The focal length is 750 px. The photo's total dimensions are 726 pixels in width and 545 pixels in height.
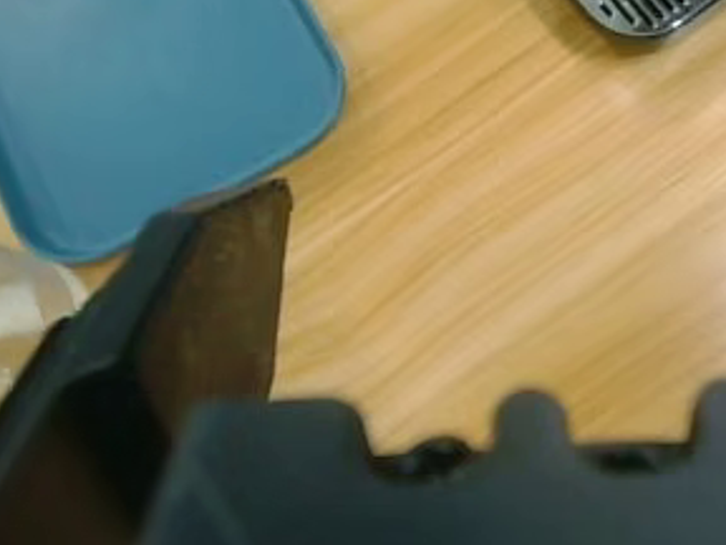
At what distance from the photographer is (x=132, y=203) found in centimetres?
38.4

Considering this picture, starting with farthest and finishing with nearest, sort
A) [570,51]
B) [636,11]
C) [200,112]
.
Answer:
[200,112] → [570,51] → [636,11]

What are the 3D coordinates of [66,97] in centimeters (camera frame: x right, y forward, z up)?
(-14.3, 40.1, 8.7)

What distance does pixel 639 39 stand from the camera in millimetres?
320

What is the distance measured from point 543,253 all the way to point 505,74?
0.09 m

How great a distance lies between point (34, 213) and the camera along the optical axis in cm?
39.4

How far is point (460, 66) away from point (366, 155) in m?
0.06

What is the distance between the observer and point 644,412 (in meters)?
0.32

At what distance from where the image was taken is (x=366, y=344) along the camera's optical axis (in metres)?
0.35

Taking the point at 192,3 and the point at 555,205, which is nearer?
the point at 555,205

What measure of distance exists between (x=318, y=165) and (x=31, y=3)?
0.17 meters

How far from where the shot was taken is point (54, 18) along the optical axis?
0.41 metres

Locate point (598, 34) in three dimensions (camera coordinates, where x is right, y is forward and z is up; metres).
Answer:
(0.112, 0.343, 0.115)

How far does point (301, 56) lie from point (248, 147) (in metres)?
0.05

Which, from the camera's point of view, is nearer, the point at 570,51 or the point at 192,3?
the point at 570,51

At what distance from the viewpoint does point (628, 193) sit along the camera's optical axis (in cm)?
32.9

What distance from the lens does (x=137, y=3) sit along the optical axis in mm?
399

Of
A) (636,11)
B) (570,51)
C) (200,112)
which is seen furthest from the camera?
(200,112)

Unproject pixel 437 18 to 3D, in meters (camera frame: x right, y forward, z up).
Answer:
(0.036, 0.363, 0.125)

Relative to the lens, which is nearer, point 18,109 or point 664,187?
point 664,187

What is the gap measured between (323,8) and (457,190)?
0.379 ft

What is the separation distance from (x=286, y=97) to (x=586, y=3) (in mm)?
150

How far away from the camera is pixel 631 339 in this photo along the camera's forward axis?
0.32m
